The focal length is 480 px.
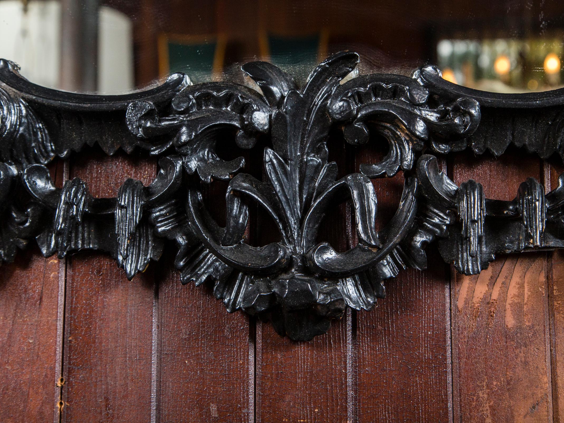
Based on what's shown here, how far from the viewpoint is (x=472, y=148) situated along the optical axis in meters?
0.47

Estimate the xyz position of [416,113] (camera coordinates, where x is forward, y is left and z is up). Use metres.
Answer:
(0.44, -0.12, 0.09)

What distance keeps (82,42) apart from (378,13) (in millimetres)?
313

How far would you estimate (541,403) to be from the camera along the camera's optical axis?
470mm

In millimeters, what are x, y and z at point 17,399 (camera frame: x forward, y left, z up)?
(499, 275, -196)

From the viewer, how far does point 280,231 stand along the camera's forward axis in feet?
1.49

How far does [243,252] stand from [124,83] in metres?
0.22

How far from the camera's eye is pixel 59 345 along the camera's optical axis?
19.8 inches

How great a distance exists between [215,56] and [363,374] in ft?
1.17

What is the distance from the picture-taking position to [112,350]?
0.50 m

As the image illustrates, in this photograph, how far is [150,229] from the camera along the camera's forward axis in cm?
47

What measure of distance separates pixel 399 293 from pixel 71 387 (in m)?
0.35

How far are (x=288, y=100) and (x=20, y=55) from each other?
30 centimetres

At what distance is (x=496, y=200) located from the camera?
0.45 meters

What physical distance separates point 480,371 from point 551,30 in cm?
35

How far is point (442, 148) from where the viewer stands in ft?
1.50

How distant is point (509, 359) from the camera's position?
475 millimetres

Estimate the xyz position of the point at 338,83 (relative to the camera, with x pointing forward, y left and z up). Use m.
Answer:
(0.46, -0.05, 0.12)
